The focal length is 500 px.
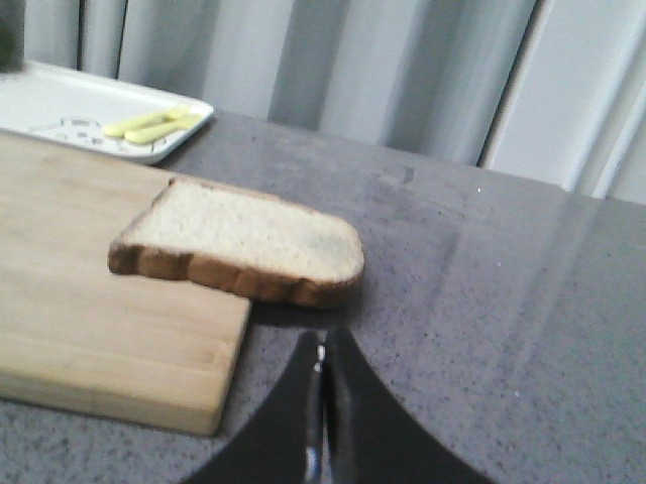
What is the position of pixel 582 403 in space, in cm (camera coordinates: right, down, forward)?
(14.5, 9.6, 27.7)

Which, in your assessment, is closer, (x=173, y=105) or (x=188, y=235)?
(x=188, y=235)

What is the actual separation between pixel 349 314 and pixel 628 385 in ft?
0.568

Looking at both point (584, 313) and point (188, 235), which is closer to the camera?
point (188, 235)

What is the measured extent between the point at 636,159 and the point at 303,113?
1.609 feet

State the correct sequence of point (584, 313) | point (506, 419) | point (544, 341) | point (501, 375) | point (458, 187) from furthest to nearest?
point (458, 187), point (584, 313), point (544, 341), point (501, 375), point (506, 419)

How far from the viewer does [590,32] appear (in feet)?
2.196

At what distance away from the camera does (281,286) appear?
10.85 inches

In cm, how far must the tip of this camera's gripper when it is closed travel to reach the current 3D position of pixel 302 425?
4.3

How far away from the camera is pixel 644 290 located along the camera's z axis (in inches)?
17.65

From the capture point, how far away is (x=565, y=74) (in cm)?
69.2

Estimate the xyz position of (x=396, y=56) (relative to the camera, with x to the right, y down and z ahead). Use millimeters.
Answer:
(111, -252, 725)

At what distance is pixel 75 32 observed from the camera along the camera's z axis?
71.1 cm

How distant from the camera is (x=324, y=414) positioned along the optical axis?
8.5 cm

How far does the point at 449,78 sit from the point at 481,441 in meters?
0.605

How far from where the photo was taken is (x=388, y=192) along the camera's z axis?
0.558 meters

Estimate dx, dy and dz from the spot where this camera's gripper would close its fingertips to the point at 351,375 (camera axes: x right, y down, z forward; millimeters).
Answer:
(3, -6, -27)

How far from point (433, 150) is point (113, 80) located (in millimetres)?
470

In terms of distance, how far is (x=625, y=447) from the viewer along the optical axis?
0.826 ft

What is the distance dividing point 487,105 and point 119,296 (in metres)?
0.638

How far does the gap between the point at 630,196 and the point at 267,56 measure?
576 millimetres

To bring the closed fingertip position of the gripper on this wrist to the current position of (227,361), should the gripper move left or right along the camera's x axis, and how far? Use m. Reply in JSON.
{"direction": "left", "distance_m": 0.044}

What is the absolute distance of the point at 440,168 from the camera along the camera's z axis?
2.306 feet

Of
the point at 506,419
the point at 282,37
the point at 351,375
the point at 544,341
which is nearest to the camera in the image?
the point at 351,375

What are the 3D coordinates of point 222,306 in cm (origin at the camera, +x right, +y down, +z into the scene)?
(-5.1, 4.0, 26.3)

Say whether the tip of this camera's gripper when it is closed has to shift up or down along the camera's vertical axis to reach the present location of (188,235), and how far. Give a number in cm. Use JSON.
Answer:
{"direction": "up", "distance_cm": 2.9}

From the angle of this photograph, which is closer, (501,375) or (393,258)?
(501,375)
